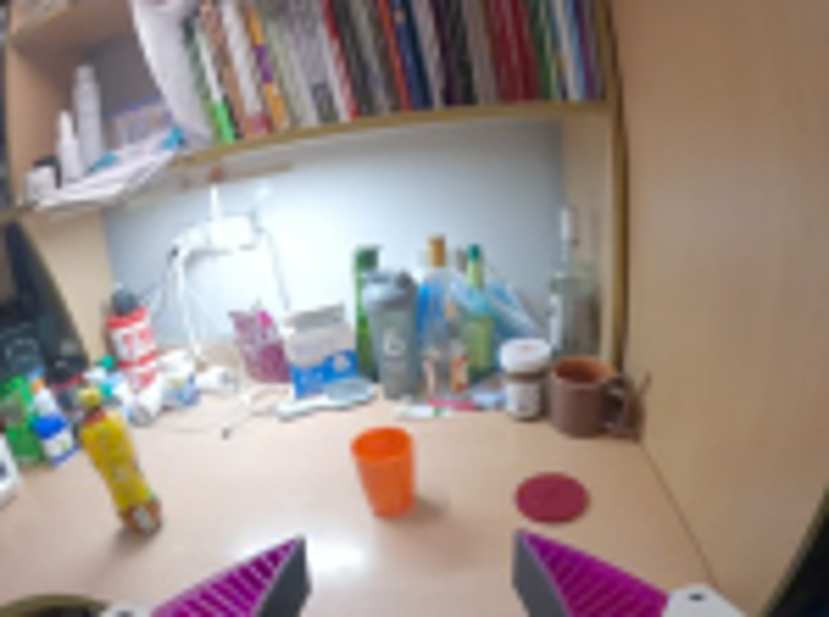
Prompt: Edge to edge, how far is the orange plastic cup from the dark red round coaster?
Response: 13.1 cm

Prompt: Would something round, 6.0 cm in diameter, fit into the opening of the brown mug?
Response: Yes

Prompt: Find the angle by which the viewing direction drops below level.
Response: 19 degrees

